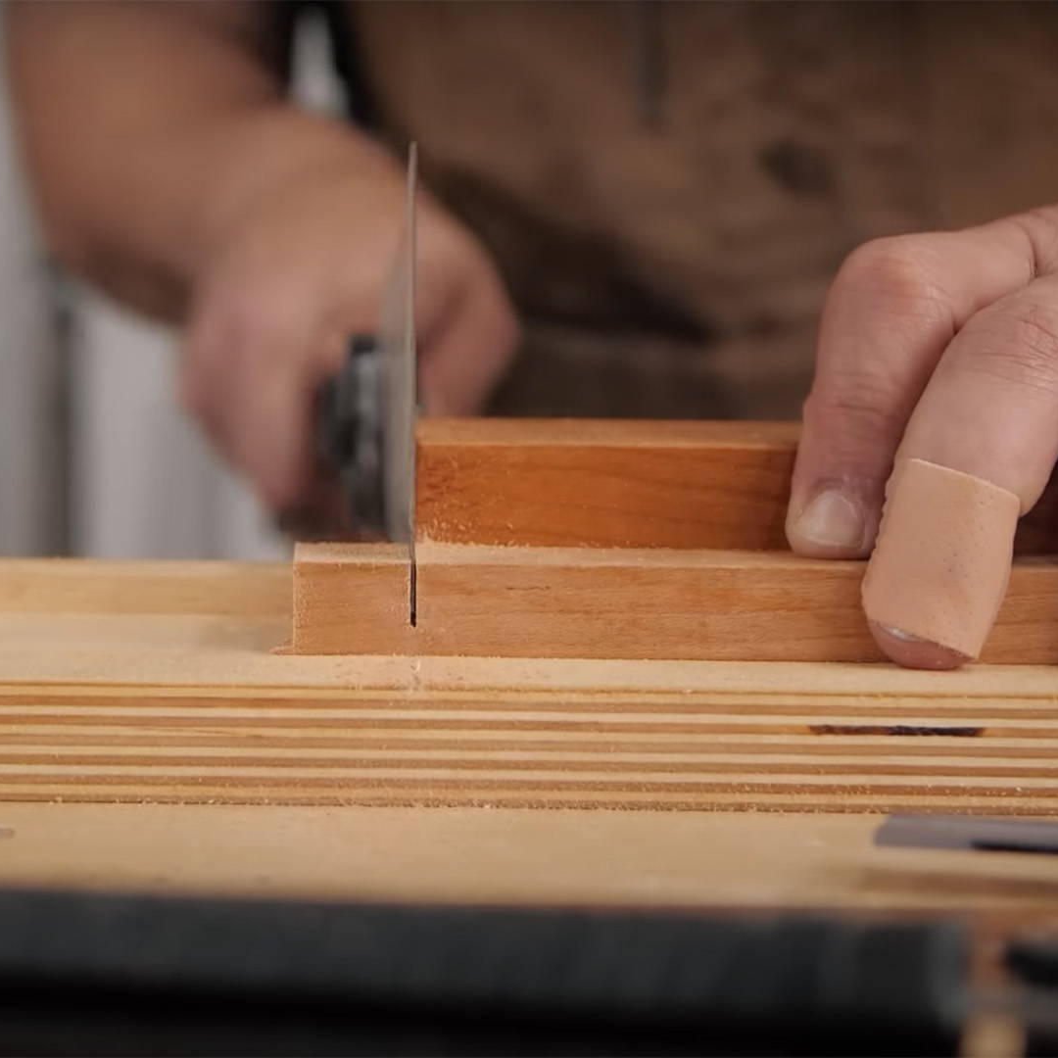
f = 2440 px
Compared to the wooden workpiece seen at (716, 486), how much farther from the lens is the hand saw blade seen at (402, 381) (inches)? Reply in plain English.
With the wooden workpiece seen at (716, 486) set to zero depth, the hand saw blade seen at (402, 381) sits at 2.3 inches.
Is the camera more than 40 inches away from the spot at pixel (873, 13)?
no
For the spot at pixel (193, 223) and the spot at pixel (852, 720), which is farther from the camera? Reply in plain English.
Between the spot at pixel (193, 223) and the spot at pixel (852, 720), the one lying at greater depth is the spot at pixel (193, 223).
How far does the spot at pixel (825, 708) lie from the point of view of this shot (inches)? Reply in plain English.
The spot at pixel (825, 708) is at a depth of 13.2 inches.
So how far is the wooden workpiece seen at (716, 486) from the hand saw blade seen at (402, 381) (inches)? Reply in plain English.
The estimated distance from the hand saw blade seen at (402, 381) to the wooden workpiece seen at (716, 486) is 3.1 inches.
